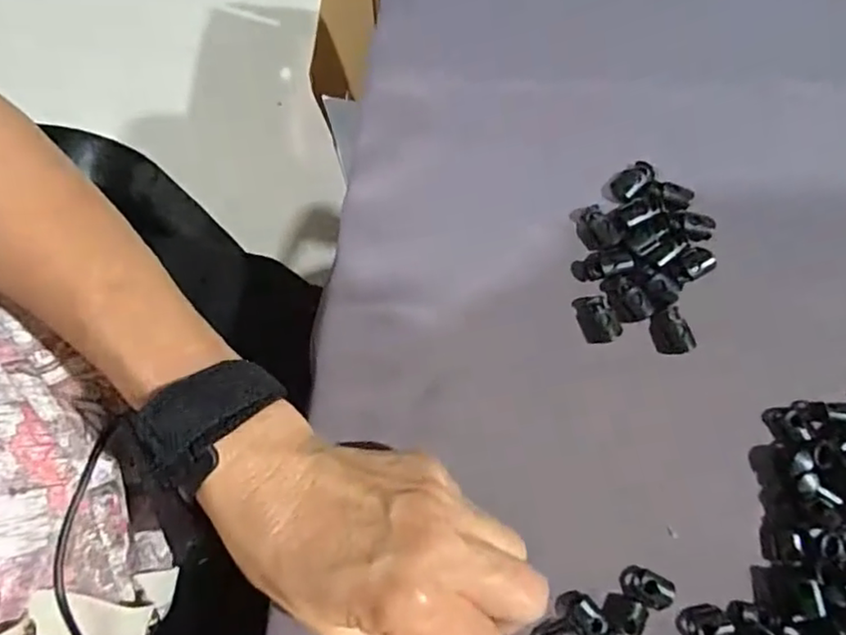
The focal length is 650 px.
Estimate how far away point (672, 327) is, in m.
0.283
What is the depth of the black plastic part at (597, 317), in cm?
28.9
